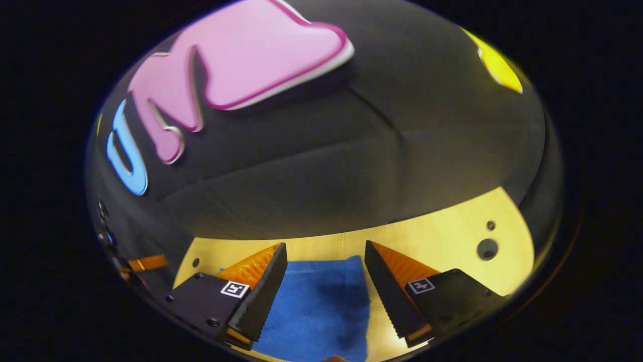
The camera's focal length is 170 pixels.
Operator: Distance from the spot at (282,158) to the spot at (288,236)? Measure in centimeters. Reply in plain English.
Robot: In the real scene, the spot at (288,236) and the spot at (282,158) are separated by 25.1 centimeters, point to point.
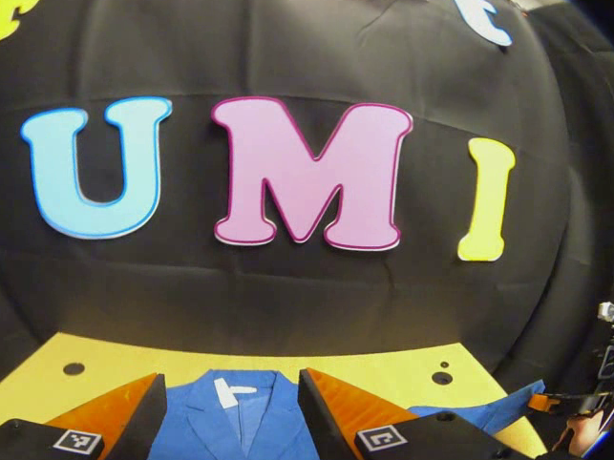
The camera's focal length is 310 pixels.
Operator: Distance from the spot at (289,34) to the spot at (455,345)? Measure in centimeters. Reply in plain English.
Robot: In the real scene, the spot at (455,345) and the spot at (289,34) are separated by 96.7 centimeters, point to point.
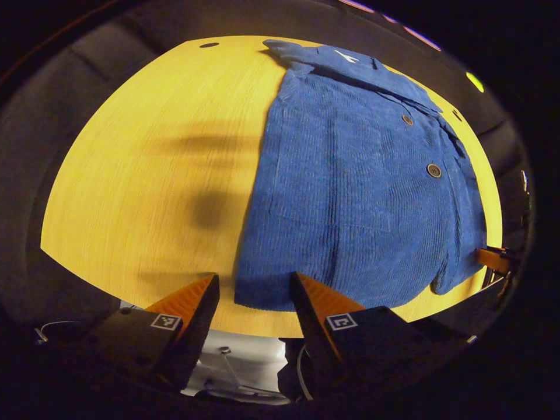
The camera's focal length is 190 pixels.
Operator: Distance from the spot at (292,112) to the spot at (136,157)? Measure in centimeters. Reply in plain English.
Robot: In the real scene, the spot at (136,157) and the spot at (292,112) are separated by 19.0 centimeters, point to point.
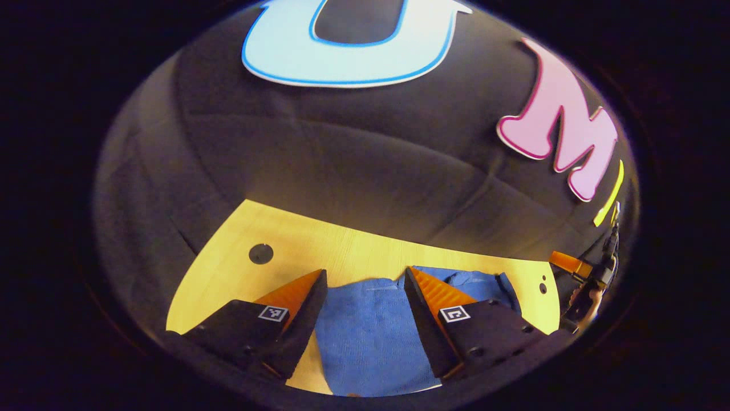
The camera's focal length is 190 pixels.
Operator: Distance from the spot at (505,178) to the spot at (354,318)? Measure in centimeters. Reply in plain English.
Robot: In the real scene, the spot at (354,318) and the spot at (505,178) are separated by 38.2 centimeters, point to point.
